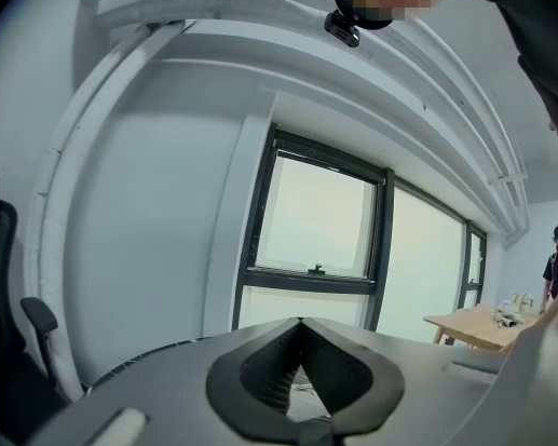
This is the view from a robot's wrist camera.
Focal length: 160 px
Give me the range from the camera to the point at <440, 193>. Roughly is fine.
about 109 centimeters
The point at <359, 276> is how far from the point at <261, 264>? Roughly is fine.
about 69 centimeters
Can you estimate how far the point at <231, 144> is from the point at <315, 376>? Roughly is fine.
about 72 centimeters
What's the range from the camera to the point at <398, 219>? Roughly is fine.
about 111 centimeters
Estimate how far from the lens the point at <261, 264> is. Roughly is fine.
about 94 centimeters
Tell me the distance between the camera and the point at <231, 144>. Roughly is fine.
about 63 centimeters
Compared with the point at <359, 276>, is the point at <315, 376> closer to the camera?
yes
